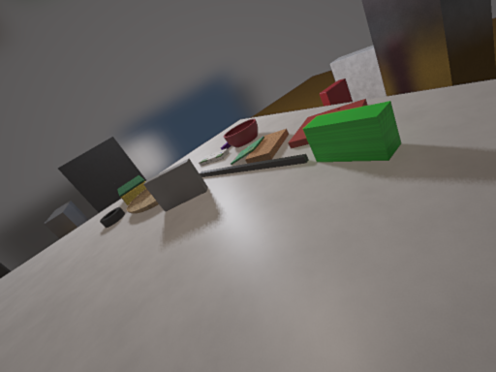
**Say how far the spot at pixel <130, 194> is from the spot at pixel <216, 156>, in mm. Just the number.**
255

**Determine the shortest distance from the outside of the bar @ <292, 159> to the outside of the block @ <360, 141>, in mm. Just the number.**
17

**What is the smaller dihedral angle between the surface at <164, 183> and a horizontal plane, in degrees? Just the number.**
90

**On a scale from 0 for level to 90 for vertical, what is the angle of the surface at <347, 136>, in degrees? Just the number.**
90

